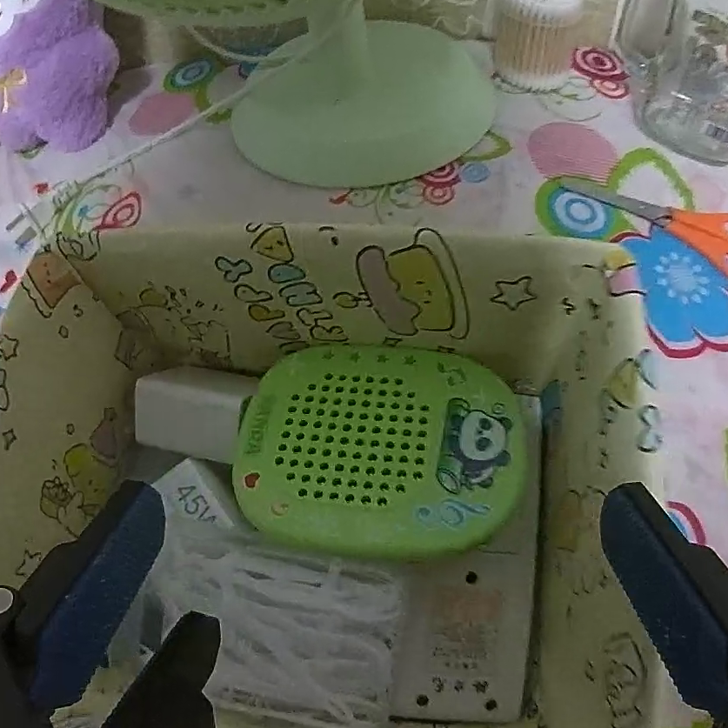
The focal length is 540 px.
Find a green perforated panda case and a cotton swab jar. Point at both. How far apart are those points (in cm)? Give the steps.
Green perforated panda case: at (368, 452), depth ~ 16.2 cm
Cotton swab jar: at (542, 4), depth ~ 27.8 cm
Gap in the image plane ~ 26.5 cm
Depth gap = 27.8 - 16.2 = 11.6 cm
Total distance = sqrt(gap in the image plane**2 + depth gap**2) = sqrt(26.5**2 + 11.6**2) = 28.9 cm
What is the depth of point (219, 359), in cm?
20.8
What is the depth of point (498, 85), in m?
0.339
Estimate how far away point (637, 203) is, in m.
0.277
